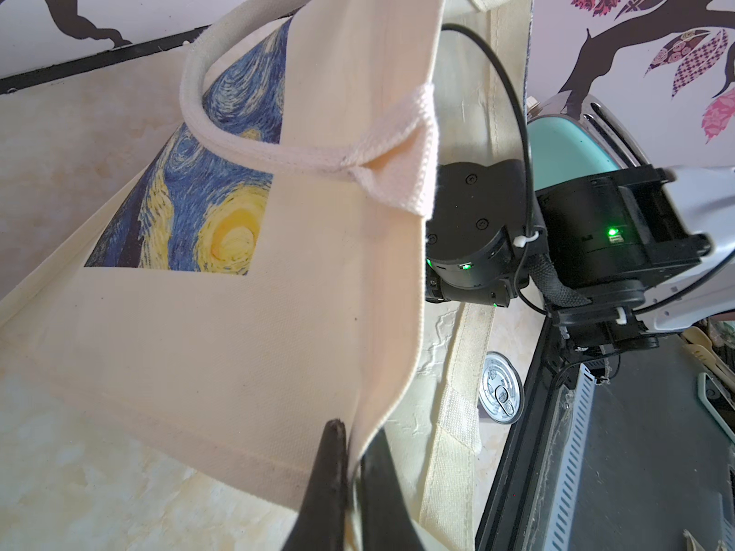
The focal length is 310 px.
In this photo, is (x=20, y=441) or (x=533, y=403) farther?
(x=533, y=403)

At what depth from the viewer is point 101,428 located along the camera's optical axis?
252 millimetres

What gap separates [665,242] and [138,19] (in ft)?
2.021

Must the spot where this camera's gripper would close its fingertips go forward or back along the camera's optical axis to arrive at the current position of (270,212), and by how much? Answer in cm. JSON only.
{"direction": "forward", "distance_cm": 4.9}

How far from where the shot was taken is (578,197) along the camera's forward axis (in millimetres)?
206

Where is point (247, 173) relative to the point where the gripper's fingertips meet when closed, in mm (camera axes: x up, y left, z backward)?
(98, 57, -62)

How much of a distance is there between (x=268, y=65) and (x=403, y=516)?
0.654 ft

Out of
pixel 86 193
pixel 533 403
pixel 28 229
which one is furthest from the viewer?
pixel 533 403

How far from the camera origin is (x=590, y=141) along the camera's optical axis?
0.479m

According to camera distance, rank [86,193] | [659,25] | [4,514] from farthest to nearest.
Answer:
1. [659,25]
2. [86,193]
3. [4,514]

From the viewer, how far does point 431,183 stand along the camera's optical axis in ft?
0.273

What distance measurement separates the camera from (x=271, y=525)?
288 mm

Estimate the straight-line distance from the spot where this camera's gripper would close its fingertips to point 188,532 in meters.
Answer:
0.269

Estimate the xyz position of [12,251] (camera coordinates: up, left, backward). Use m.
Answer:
(0.020, 0.326, -0.259)

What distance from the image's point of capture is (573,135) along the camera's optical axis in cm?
48.1

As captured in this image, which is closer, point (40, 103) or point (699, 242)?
point (699, 242)

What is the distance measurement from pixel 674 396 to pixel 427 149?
0.881 metres

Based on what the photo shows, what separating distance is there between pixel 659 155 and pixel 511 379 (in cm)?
56.5

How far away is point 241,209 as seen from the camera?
15.7 centimetres

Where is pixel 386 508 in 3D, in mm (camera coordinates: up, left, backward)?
(-44, -4, -65)

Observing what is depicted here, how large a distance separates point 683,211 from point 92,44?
623 millimetres

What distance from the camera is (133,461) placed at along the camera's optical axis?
25.5cm

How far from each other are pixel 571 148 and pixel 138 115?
606mm

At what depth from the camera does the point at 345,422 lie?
0.096 m

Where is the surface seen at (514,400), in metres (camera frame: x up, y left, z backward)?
(-0.152, -0.190, -0.423)

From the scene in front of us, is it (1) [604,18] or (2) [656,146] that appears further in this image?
(2) [656,146]

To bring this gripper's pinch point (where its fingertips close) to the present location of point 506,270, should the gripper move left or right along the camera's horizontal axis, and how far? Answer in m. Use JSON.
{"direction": "right", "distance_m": 0.092}
